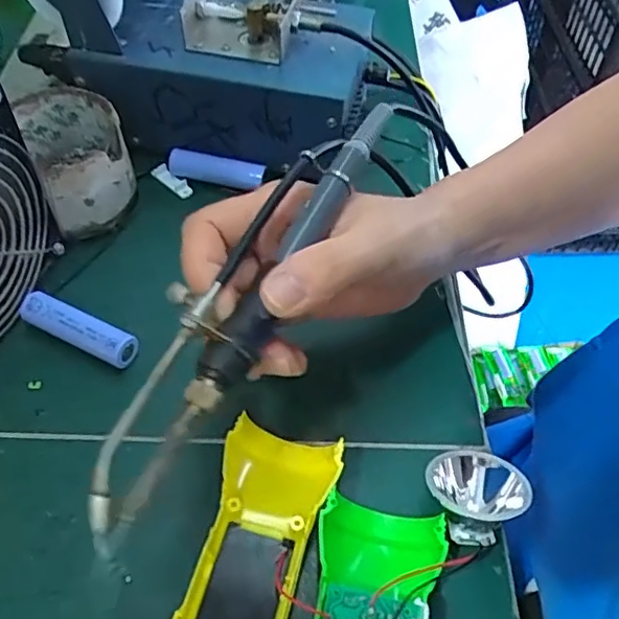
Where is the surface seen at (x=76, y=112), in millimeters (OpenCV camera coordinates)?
(-149, -126, 387)

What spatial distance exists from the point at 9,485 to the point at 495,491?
22.3cm

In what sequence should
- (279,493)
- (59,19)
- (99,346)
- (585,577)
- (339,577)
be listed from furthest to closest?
(59,19), (99,346), (279,493), (339,577), (585,577)

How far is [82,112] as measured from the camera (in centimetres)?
38.8

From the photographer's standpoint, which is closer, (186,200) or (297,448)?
(297,448)

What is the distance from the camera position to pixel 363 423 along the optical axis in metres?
0.310

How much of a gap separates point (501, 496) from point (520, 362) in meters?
0.879

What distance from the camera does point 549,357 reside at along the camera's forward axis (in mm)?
1101

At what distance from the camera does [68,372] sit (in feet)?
1.043

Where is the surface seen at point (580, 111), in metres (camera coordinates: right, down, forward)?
(0.152, -0.111, 0.342)

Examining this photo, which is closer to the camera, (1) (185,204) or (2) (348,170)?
(2) (348,170)

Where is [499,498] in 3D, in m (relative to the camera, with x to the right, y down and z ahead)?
(0.082, 0.082, 0.260)

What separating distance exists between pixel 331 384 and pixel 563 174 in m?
0.162

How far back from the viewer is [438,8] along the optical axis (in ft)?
3.574

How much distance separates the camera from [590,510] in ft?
0.717

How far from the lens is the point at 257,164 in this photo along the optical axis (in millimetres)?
396

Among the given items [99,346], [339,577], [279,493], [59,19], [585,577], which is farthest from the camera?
[59,19]

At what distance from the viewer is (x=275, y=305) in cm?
21.7

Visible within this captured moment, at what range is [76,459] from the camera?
0.951ft

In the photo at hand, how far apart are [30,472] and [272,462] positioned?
11.5 cm

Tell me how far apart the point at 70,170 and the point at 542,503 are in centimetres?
29.0

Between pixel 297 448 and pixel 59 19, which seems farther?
pixel 59 19

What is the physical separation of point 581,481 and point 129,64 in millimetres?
335
